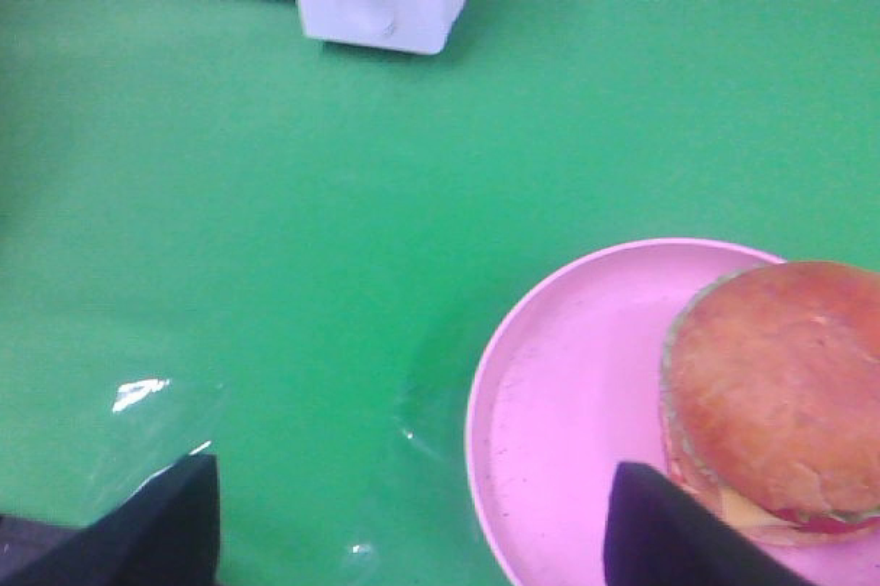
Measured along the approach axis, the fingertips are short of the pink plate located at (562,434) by 0.195 metres.
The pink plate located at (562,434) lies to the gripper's right.
